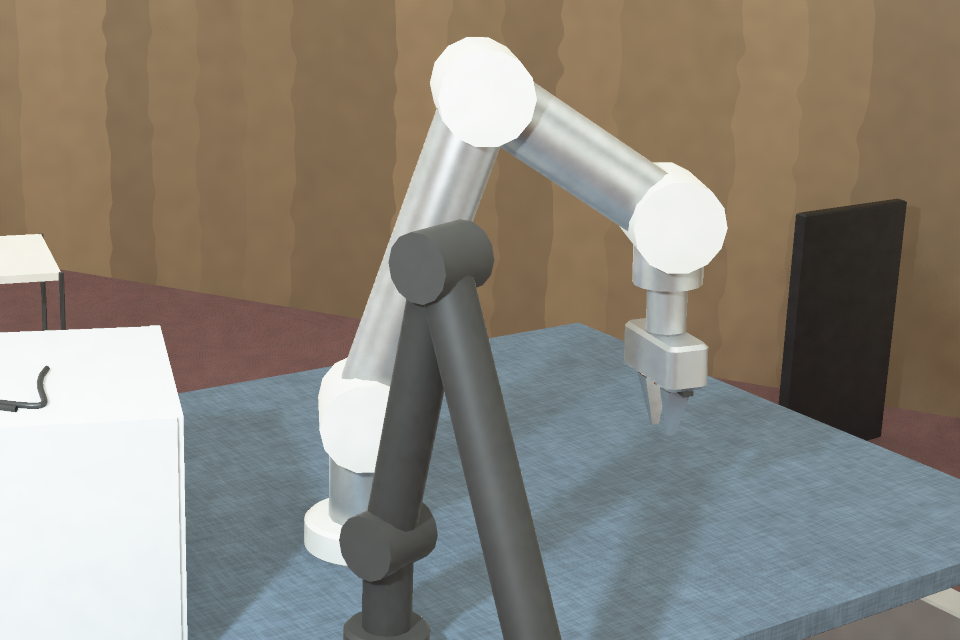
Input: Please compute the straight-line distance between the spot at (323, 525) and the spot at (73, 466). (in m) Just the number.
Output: 0.38
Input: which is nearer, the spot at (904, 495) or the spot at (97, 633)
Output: spot at (97, 633)
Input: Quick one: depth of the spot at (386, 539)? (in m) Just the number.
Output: 1.44
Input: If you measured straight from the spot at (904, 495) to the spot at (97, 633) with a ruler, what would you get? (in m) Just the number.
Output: 0.98
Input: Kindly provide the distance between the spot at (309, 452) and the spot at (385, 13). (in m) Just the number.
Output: 2.97
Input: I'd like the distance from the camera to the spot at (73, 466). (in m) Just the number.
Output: 1.39
